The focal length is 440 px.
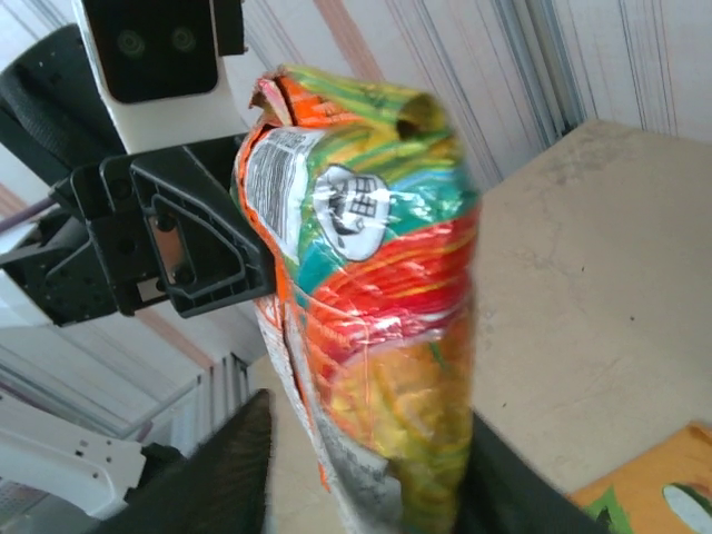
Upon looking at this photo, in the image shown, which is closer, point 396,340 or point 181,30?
point 396,340

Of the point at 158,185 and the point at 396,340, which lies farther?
the point at 158,185

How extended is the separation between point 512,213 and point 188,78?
1.909 feet

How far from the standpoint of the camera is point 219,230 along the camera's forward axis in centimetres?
13.9

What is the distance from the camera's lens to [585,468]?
1.239 ft

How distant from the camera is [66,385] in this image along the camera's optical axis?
75.9cm

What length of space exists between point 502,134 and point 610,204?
0.832ft

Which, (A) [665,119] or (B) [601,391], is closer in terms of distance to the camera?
(B) [601,391]

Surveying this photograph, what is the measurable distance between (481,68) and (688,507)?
2.048ft

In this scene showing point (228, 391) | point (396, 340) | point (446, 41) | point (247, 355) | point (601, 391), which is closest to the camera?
point (396, 340)

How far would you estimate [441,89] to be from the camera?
697mm

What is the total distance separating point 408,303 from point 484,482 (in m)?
0.04

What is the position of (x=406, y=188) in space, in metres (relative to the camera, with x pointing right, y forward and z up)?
(0.007, 0.061, 0.010)

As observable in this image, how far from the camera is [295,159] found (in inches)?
3.04

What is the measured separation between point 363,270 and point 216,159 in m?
0.13

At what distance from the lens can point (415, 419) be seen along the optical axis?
70mm

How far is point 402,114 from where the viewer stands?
0.205 feet

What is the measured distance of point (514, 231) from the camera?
2.074 feet

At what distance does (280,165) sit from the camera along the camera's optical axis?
8.3cm

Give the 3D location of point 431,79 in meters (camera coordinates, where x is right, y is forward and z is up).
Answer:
(0.122, 0.685, 0.290)

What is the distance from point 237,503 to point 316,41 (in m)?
0.65

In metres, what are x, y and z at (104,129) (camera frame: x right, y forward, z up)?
(-0.135, 0.235, 0.073)

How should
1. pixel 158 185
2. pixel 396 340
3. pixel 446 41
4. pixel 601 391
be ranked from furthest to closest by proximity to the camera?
pixel 446 41
pixel 601 391
pixel 158 185
pixel 396 340
